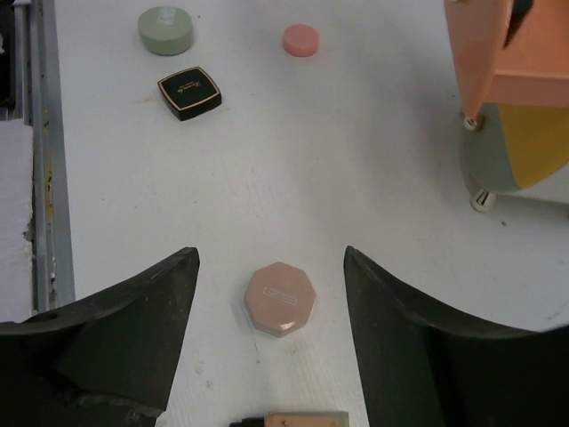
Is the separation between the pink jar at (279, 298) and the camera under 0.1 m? no
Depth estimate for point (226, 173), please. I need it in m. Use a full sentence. The z-distance from the camera to point (226, 173) is 0.415 m.
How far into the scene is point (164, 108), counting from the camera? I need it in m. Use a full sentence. The range from the camera to point (164, 108) is 0.451 m.
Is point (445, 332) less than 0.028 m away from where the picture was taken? no
